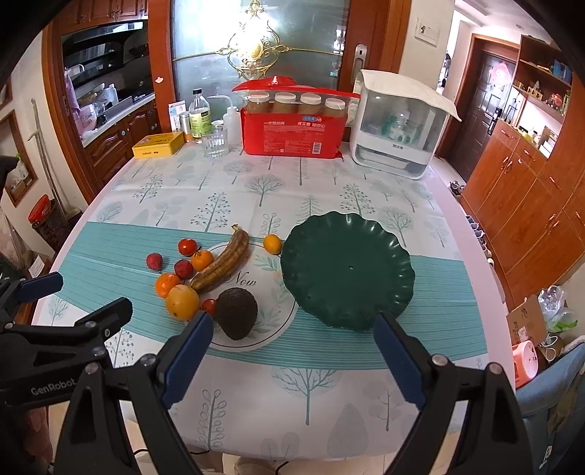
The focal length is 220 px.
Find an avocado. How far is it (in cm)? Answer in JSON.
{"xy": [236, 307], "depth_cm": 28.6}
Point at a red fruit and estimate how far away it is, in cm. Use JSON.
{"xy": [183, 269], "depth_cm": 34.1}
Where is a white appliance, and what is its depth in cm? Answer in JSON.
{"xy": [401, 117], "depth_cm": 49.3}
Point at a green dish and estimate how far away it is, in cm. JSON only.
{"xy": [346, 269], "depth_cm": 38.5}
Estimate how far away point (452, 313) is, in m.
0.345
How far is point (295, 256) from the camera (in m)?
0.383
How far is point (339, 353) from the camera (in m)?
0.303
